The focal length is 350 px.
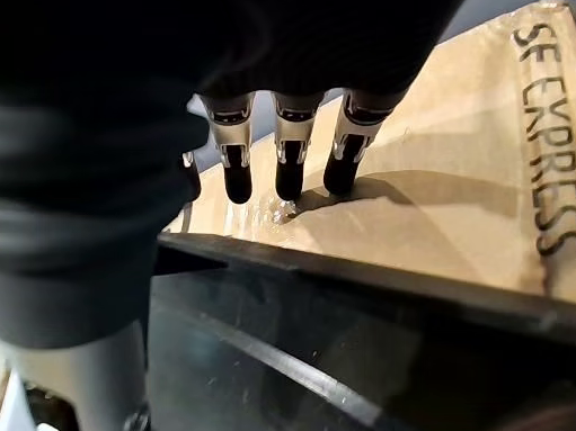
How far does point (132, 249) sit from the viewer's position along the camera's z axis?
0.061 metres

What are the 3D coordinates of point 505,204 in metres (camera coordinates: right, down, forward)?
(0.079, -0.004, 0.135)

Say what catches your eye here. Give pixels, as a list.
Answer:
- cardboard sheet (468, 178)

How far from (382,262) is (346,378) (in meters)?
0.051

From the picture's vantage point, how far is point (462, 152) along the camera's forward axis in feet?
0.490

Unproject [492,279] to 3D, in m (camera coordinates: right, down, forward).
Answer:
(0.072, 0.023, 0.129)

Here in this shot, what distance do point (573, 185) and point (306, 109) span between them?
92mm

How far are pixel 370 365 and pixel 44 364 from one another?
0.321 ft

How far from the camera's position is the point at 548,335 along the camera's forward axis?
98 mm

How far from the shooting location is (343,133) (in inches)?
5.24

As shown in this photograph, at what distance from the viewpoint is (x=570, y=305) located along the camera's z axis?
11.4 cm

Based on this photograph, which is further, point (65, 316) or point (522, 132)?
point (522, 132)

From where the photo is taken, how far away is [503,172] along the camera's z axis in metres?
0.139

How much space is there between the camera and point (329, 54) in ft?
0.256

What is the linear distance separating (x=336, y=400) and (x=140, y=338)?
0.082 metres

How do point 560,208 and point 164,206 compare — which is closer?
point 164,206

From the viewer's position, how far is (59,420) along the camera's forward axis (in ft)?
0.225

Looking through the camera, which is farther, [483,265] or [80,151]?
[483,265]
